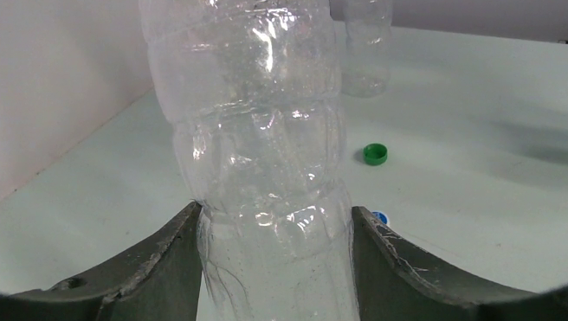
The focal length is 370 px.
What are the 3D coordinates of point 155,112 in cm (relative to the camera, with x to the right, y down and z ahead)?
(-22.7, -8.4, 66.0)

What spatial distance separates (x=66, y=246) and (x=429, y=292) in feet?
1.68

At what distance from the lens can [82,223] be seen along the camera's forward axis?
0.49 metres

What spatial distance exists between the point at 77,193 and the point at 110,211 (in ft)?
0.26

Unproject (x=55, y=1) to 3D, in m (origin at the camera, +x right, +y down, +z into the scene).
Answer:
(-0.349, -0.244, 0.574)

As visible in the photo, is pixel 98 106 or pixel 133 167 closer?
pixel 133 167

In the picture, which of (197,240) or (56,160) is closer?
(197,240)

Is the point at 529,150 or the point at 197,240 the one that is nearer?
the point at 197,240

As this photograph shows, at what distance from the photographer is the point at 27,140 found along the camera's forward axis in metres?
0.59

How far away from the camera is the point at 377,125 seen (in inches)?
20.28

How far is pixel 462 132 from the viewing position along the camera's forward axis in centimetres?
47.4

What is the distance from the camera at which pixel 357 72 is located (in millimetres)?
543

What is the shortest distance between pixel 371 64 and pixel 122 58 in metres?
0.45

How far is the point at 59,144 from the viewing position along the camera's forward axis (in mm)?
630

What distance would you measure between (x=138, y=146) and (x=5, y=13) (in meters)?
0.25

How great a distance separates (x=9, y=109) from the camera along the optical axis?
0.56 metres

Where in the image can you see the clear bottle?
[255,134]

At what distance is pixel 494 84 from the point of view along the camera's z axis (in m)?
0.53
